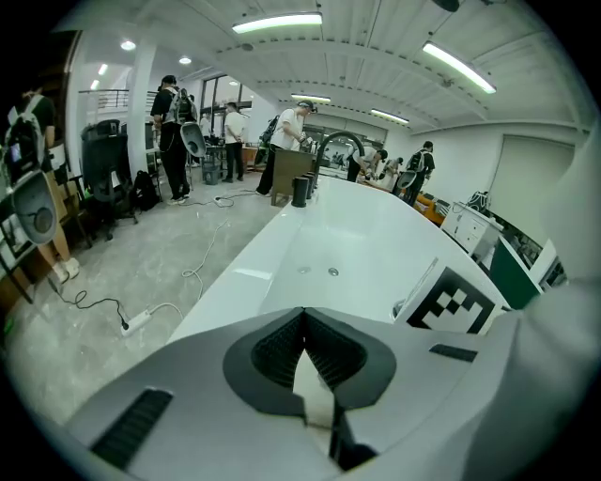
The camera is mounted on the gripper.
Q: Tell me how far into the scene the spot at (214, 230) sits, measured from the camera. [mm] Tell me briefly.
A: 1203 mm, roughly.
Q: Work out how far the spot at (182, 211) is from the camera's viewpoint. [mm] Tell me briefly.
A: About 1388 mm from the camera.
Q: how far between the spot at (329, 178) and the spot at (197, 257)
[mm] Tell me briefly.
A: roughly 1237 mm
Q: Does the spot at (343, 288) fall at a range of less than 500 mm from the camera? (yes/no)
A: No.
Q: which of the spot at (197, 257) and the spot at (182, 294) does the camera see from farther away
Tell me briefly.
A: The spot at (197, 257), by depth.
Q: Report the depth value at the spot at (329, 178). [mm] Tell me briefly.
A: It's roughly 1187 mm from the lens.
